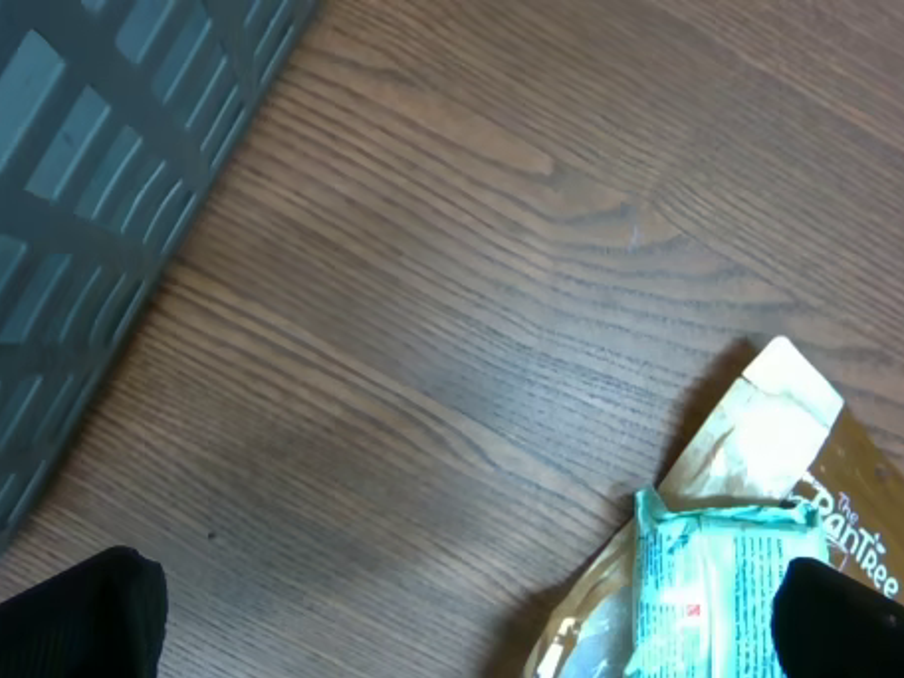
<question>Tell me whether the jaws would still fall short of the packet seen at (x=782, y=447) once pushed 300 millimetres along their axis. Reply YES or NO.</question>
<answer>NO</answer>
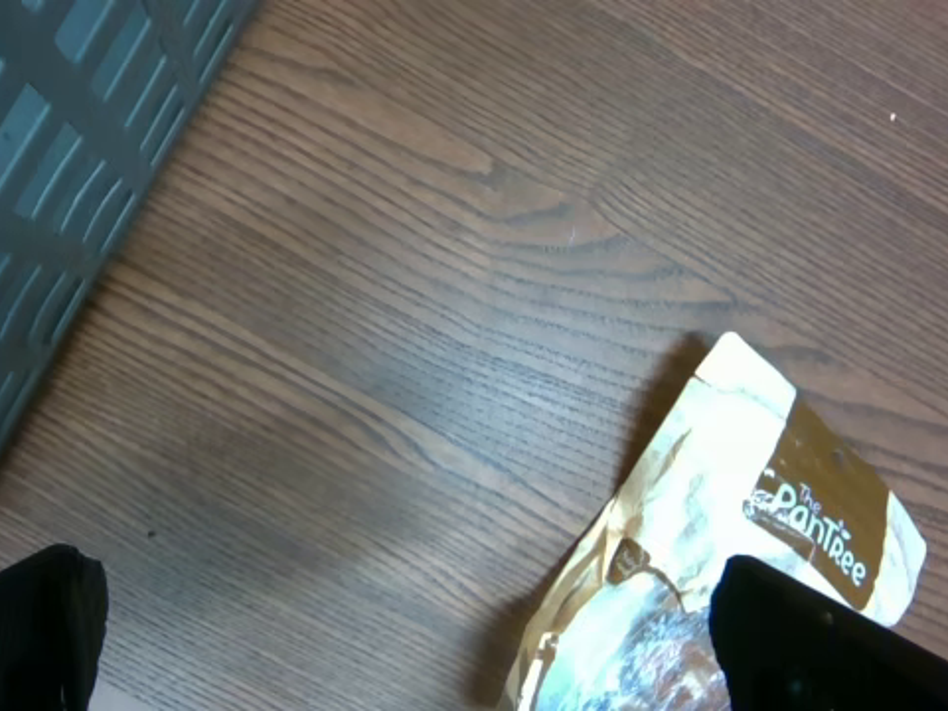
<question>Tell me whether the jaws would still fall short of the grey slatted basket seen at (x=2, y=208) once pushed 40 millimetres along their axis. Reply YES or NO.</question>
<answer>YES</answer>
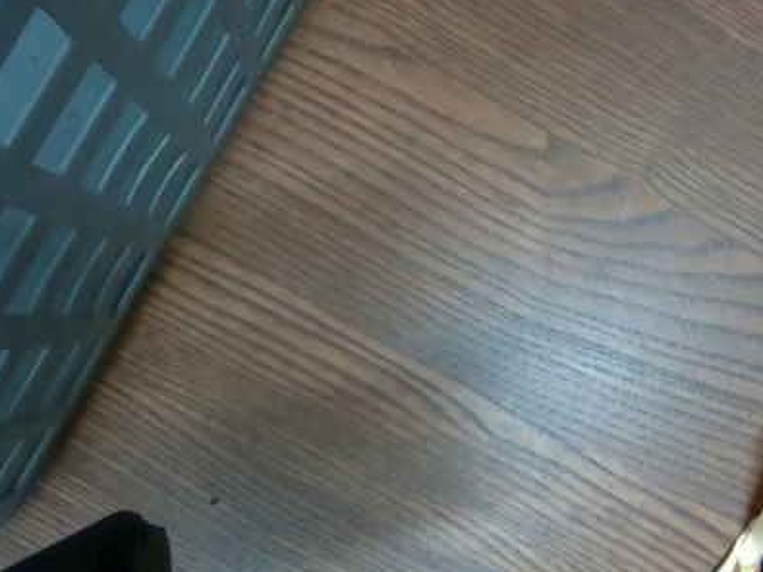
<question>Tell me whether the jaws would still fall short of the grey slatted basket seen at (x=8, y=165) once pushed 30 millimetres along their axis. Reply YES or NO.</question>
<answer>YES</answer>
